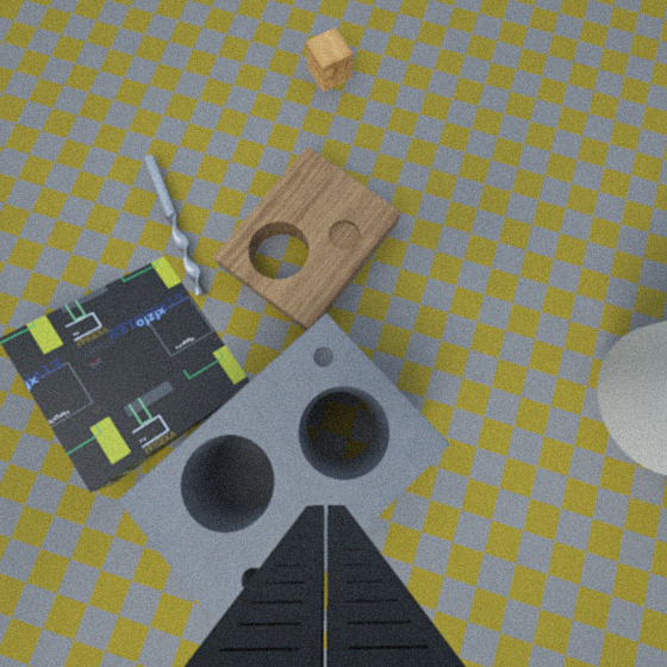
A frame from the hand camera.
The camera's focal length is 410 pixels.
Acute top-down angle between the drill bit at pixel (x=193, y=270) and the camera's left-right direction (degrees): 66
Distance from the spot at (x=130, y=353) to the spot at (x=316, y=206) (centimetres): 12.1
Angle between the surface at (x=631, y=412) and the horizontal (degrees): 90
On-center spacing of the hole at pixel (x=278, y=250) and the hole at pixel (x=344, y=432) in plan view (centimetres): 9.4
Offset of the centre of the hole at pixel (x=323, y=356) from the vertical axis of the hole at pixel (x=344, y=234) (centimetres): 6.9
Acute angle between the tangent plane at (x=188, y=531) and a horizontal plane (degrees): 0
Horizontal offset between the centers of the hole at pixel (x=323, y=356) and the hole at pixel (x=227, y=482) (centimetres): 5.8
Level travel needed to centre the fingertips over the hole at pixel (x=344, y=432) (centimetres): 1.8
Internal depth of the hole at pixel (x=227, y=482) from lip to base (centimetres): 4.0
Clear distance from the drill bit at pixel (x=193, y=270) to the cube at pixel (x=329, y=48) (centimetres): 10.4
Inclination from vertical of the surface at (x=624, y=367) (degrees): 0
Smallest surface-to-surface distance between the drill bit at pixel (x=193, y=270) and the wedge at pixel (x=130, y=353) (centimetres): 0.5
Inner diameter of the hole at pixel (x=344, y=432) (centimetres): 3.4
